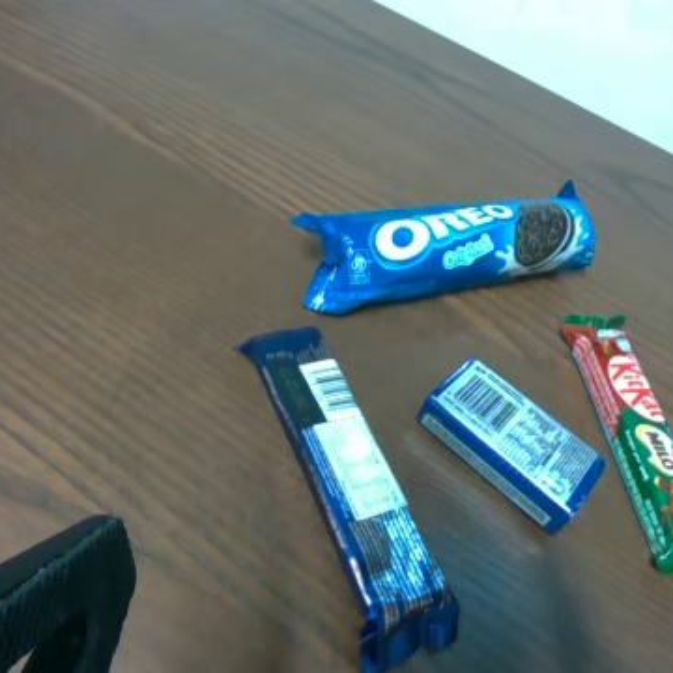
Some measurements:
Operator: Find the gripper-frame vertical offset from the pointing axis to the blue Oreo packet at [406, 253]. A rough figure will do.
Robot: 2 cm down
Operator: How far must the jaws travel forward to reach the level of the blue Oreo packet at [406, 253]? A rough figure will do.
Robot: 21 cm
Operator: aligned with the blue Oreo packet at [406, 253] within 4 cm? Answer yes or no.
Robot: yes
